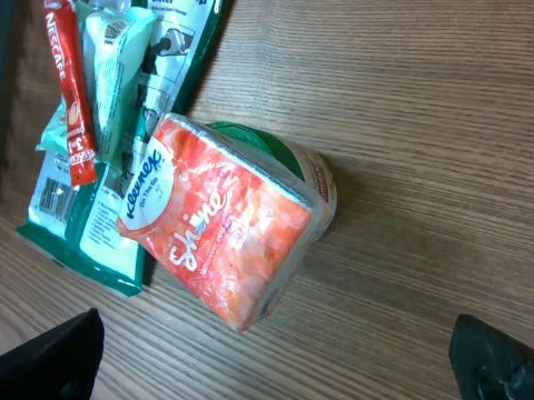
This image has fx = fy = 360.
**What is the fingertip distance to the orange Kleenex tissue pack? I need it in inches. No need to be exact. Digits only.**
2

